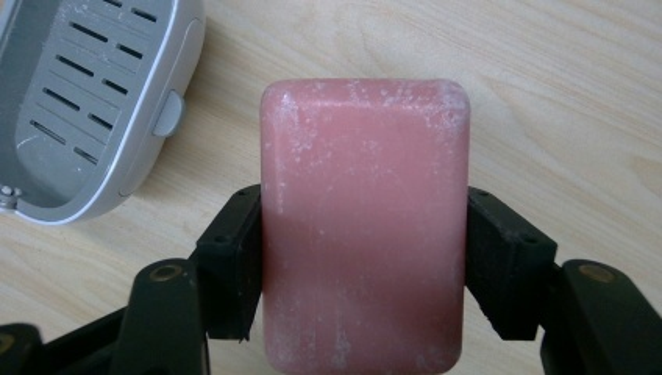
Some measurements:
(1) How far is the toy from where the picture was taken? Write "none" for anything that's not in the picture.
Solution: none
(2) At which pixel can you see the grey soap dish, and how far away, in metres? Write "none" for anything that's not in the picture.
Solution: <86, 100>, 0.148m
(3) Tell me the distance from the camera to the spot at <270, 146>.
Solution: 0.081m.
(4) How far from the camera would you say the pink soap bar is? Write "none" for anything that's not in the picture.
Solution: 0.081m.
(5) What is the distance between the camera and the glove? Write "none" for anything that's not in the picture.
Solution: none
